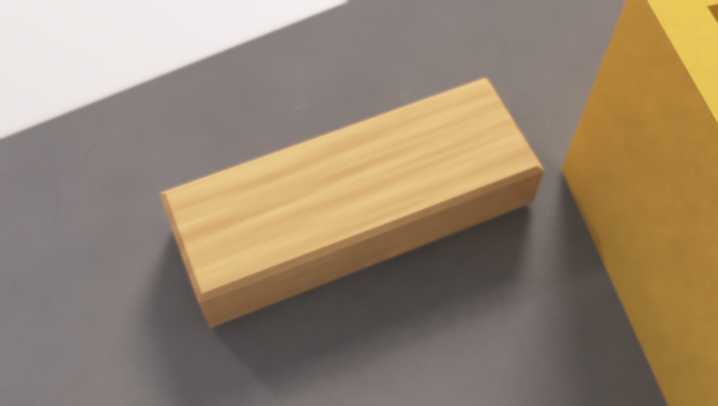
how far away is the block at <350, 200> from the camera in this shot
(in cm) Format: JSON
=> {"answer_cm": 21.4}
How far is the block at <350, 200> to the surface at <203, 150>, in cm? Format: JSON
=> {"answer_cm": 5.4}
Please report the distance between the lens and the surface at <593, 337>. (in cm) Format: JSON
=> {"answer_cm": 21.6}
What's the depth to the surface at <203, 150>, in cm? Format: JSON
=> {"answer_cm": 24.4}
